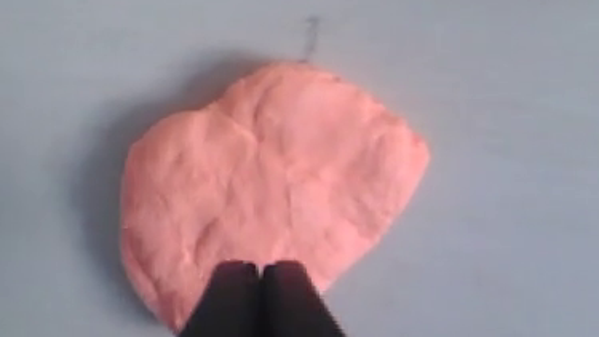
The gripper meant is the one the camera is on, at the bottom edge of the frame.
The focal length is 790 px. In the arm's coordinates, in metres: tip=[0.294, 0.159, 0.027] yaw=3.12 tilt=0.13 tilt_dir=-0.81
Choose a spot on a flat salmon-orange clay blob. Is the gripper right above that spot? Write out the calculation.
Flat salmon-orange clay blob: at (281, 174)
Going straight down, the gripper lands at: (274, 231)
Gap right in the picture ≈ 0.001 m
Gap up in the picture ≈ 0.011 m
Picture right, in the arm's axes = (cos(yaw), sin(yaw)) = (cos(3.12), sin(3.12)) = (-1.000, 0.022)
Picture up, in the arm's axes = (-sin(yaw), cos(yaw)) = (-0.022, -1.000)
Move = gap right * picture right + gap up * picture up = 0.001 * (-1.000, 0.022) + 0.011 * (-0.022, -1.000) = (-0.001, -0.011) m
Target = tip + move = (0.294, 0.159) + (-0.001, -0.011) = (0.293, 0.148) m
Distance to move = sqrt((-0.001)^2 + (-0.011)^2) = 0.011 m
Lined up (within 0.02 m)? 0.011 < 0.02, so yes
